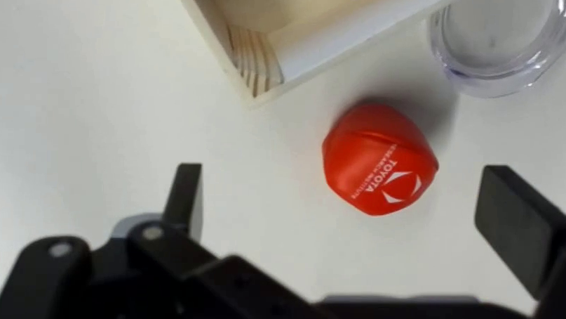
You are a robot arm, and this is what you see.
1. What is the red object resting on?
The red object is resting on a white surface.
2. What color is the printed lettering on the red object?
The lettering on the red object is white.
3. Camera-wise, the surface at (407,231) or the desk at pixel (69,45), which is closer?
The desk at pixel (69,45).
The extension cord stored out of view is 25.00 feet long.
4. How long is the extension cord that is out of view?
The extension cord is 25.00 feet long.
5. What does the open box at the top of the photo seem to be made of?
The box seems to be made of light-colored wood.
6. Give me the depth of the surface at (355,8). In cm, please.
23.4 cm.
